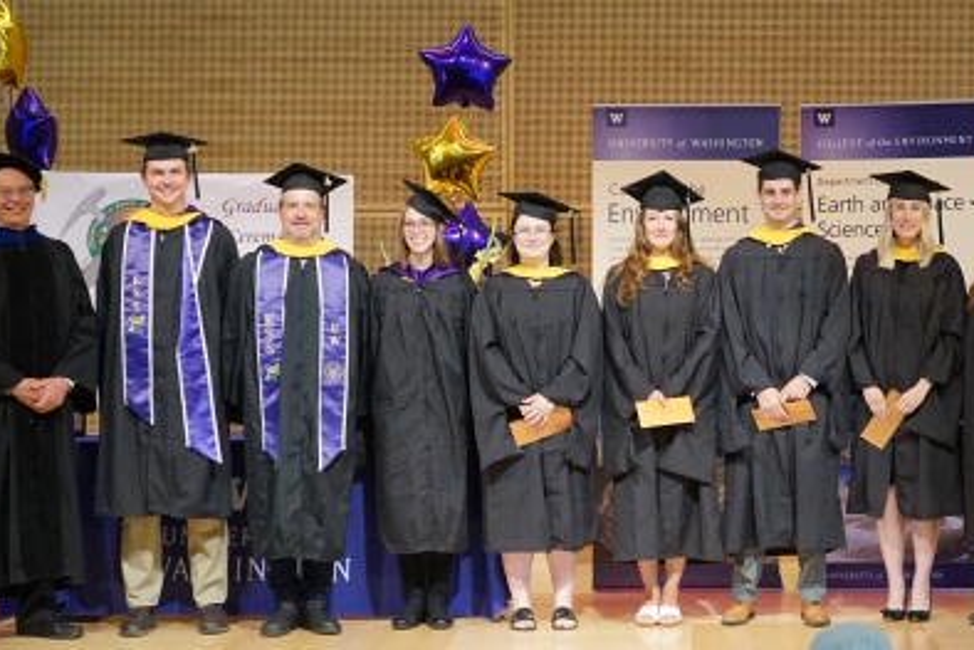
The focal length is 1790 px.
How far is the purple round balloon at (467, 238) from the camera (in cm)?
744.5
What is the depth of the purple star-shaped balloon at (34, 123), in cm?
720.7
